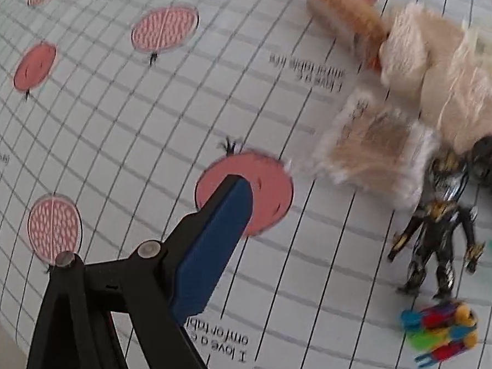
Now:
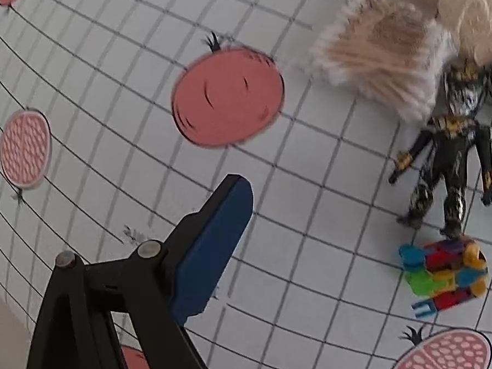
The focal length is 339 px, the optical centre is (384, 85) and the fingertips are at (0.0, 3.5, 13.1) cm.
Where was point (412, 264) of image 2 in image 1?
[412, 325]
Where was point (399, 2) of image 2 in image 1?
[386, 106]
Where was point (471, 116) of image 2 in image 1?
[454, 200]
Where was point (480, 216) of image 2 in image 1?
[470, 281]
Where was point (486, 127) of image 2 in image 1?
[468, 208]
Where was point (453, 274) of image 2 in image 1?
[447, 331]
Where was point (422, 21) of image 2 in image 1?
[406, 122]
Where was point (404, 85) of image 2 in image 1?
[394, 180]
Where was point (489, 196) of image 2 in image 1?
[474, 265]
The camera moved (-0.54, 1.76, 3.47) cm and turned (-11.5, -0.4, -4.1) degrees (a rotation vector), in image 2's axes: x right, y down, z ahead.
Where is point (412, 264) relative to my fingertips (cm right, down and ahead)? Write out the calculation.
In image 1: (412, 325)
Lens distortion: too large to triangulate
Estimated depth ≈ 14.7 cm
Right of the camera ≈ 1.3 cm
Down from the camera ≈ 8.7 cm
From the fingertips = (right, down, depth) - fingertips = (1.3, 8.7, 14.7) - (0.0, 3.5, 13.1) = (1.3, 5.2, 1.6) cm
Between the fingers? no
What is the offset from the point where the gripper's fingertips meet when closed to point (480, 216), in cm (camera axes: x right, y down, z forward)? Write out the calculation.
In image 1: (470, 281)
Lens distortion: too large to triangulate
Estimated depth ≈ 19.0 cm
Right of the camera ≈ 5.8 cm
Down from the camera ≈ 8.0 cm
From the fingertips = (right, down, depth) - fingertips = (5.8, 8.0, 19.0) - (0.0, 3.5, 13.1) = (5.8, 4.5, 5.9) cm
Between the fingers? no
